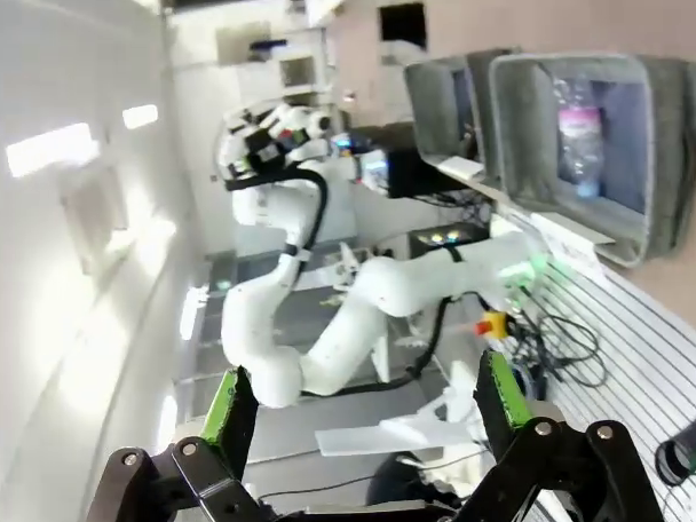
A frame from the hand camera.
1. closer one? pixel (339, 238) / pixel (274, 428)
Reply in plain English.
Pixel (274, 428) is nearer the lens.
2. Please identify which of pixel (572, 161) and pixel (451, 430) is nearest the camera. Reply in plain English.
Pixel (572, 161) is nearer the lens.
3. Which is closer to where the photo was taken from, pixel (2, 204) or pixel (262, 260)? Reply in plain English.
Pixel (2, 204) is closer to the camera.
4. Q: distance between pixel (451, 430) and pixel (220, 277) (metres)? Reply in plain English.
Looks like 5.45 m.
